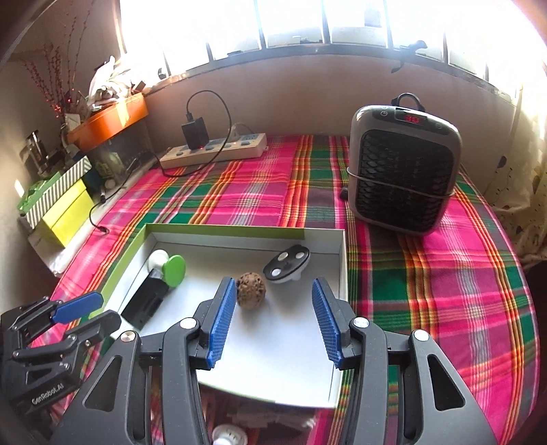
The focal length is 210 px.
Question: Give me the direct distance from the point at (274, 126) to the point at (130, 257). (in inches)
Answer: 16.3 inches

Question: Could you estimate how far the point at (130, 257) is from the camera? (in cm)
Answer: 21.3 centimetres

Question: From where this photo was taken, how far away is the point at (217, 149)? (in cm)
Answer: 40.4 centimetres

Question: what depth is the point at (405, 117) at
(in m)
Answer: 0.138 metres

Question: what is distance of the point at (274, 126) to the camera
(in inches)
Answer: 18.2 inches

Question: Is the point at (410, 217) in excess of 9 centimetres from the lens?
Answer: yes

